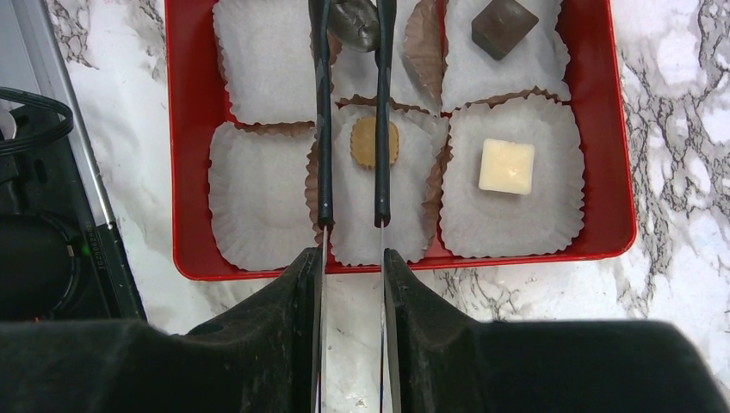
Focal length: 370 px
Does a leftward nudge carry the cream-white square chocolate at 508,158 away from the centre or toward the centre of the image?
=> toward the centre
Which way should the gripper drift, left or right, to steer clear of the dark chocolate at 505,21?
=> left
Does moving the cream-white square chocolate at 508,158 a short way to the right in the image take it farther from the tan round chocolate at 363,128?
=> yes
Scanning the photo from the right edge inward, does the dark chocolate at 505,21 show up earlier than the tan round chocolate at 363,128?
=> yes
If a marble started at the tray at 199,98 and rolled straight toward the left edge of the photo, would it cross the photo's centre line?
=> no
